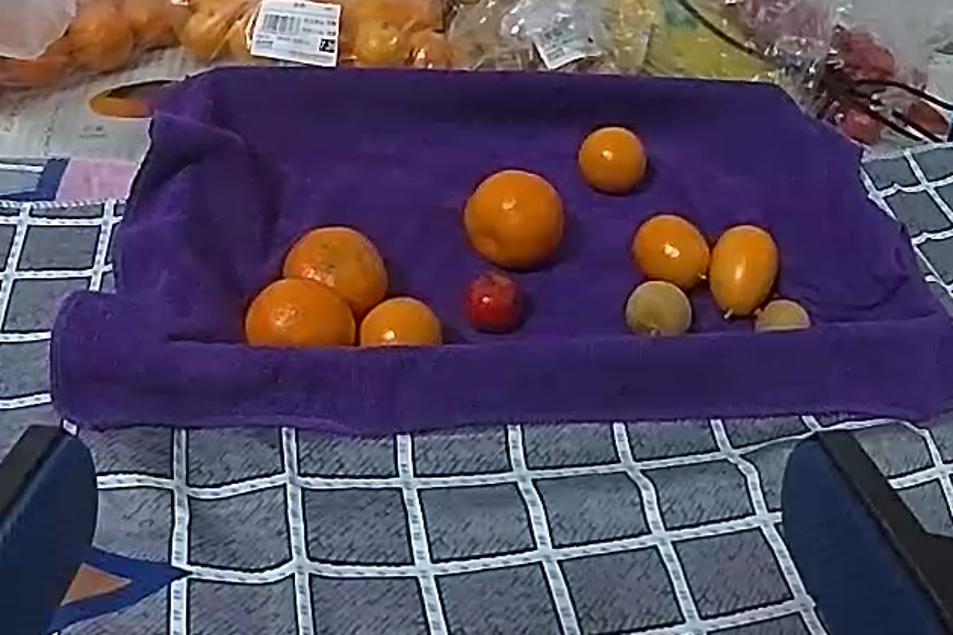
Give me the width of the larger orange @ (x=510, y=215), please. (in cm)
Best guess: 4.5 centimetres.
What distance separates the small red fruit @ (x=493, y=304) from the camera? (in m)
That's 0.380 metres.
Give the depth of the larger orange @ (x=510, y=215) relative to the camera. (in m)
The larger orange @ (x=510, y=215) sits about 0.402 metres away.
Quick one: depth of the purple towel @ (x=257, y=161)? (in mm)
The depth is 448 millimetres.
